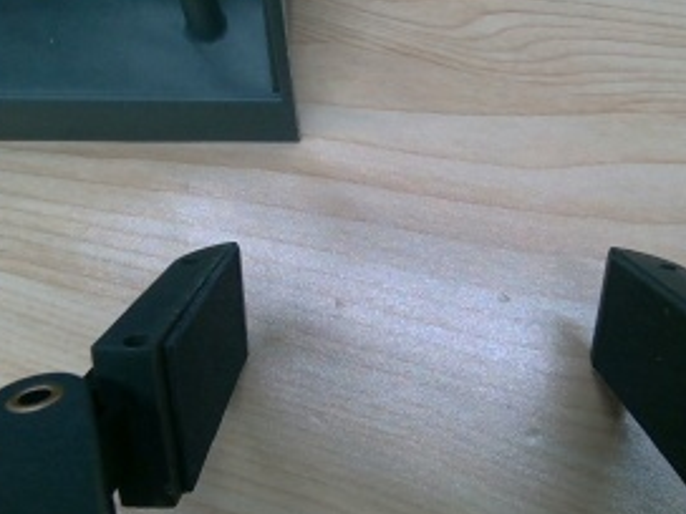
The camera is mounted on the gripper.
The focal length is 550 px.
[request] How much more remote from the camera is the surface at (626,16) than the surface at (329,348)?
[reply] 1.7 inches
